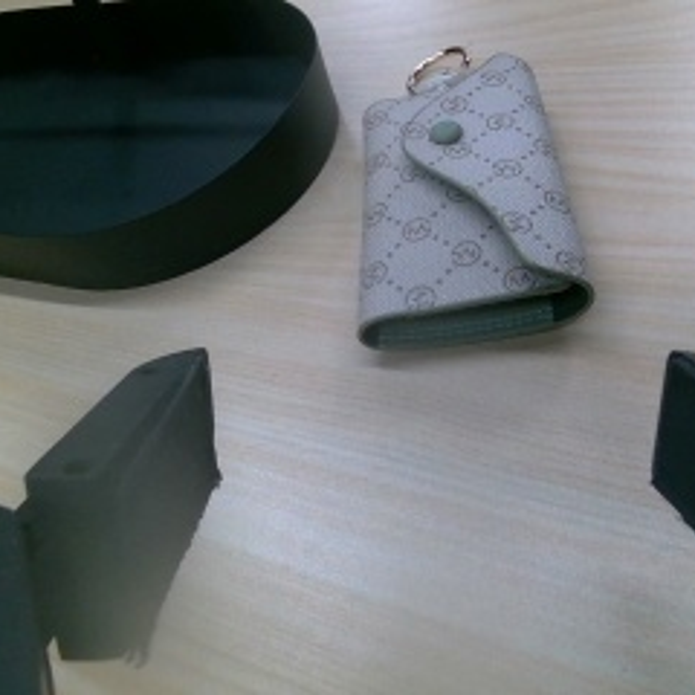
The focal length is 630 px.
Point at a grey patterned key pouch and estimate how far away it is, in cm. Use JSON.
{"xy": [470, 273], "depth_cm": 17.2}
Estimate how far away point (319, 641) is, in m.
0.146
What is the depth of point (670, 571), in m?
0.137
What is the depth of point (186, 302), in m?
0.222
